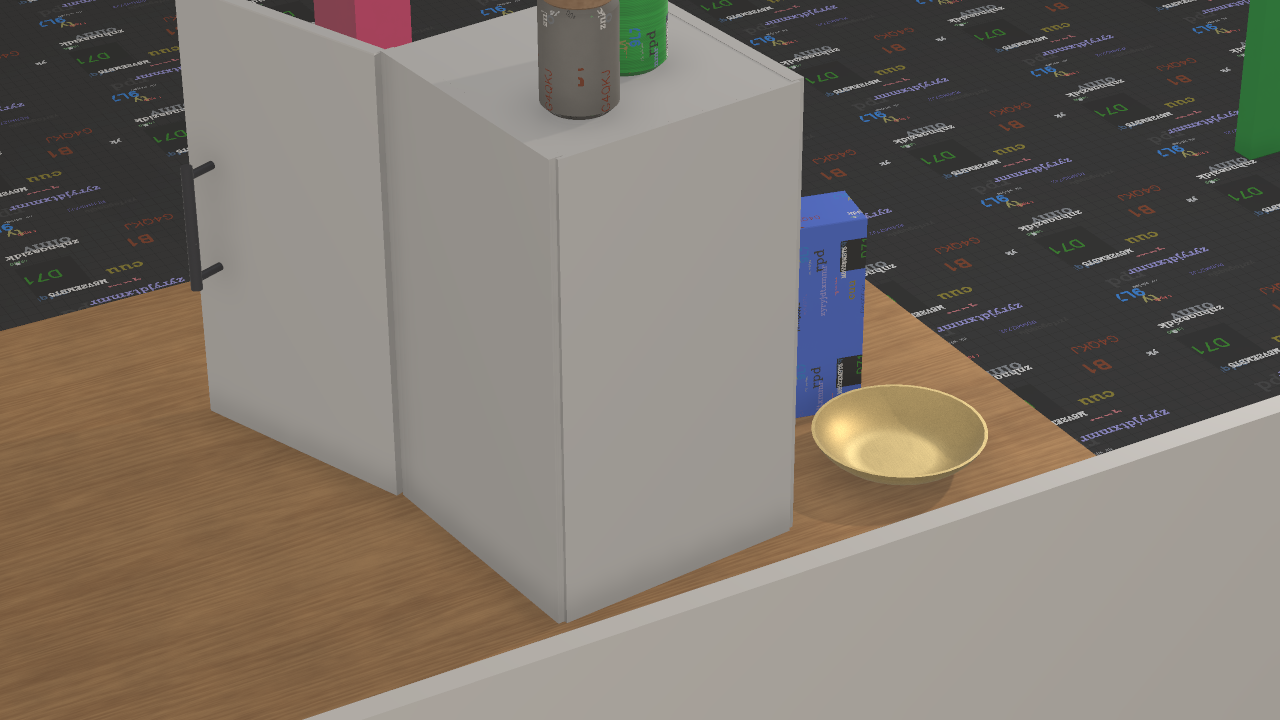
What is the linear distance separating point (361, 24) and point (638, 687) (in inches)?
93.65

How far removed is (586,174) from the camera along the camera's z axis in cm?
239.1

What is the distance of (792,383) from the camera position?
8.627 ft

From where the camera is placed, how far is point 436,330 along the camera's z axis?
260.7 cm

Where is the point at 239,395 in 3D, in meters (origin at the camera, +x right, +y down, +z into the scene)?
(-0.367, 0.033, 2.840)

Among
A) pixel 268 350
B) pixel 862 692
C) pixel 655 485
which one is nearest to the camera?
pixel 862 692

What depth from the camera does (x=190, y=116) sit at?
271.9 cm

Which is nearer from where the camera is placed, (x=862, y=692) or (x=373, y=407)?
(x=862, y=692)

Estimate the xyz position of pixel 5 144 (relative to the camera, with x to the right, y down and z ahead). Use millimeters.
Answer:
(-1059, -360, 5174)

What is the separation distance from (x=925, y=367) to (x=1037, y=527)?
0.618 metres

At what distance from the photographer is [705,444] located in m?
2.597

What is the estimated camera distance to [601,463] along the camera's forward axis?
2533 mm

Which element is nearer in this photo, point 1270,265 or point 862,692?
point 862,692

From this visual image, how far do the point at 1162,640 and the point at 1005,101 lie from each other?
114.62 inches

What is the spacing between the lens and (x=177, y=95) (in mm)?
5333

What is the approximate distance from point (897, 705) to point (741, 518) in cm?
35.4

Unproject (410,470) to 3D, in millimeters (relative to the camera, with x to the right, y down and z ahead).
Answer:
(-202, 97, 2731)

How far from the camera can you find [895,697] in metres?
2.345

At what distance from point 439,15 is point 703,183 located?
126.42 inches

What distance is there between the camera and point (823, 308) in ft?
9.236

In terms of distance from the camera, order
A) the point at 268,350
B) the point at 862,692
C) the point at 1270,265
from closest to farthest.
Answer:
the point at 862,692 < the point at 268,350 < the point at 1270,265

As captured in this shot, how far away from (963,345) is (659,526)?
2044 millimetres

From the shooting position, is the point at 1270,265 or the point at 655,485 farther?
the point at 1270,265
